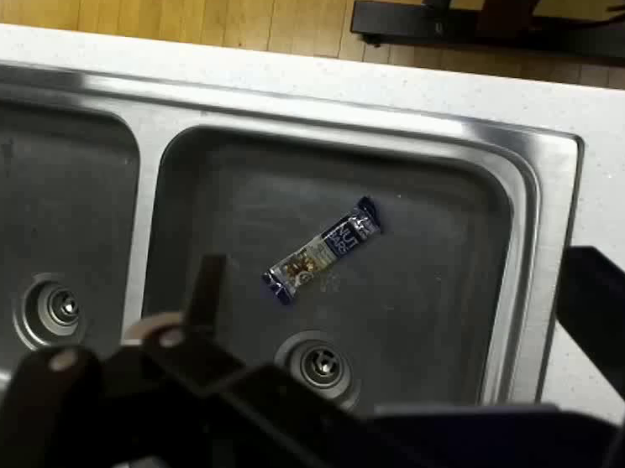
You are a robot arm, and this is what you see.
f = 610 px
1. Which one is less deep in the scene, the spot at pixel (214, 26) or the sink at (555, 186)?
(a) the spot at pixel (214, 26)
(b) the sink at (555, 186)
(b) the sink at (555, 186)
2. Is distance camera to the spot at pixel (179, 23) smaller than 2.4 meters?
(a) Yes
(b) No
(a) Yes
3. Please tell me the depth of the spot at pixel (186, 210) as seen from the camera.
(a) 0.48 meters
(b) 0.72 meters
(b) 0.72 meters
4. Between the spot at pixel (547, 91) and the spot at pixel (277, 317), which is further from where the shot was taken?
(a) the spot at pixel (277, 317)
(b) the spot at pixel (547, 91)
(a) the spot at pixel (277, 317)
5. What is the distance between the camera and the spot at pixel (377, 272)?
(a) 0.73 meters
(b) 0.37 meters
(a) 0.73 meters
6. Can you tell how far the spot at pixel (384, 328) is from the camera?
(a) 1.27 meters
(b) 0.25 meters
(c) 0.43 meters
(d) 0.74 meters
(d) 0.74 meters
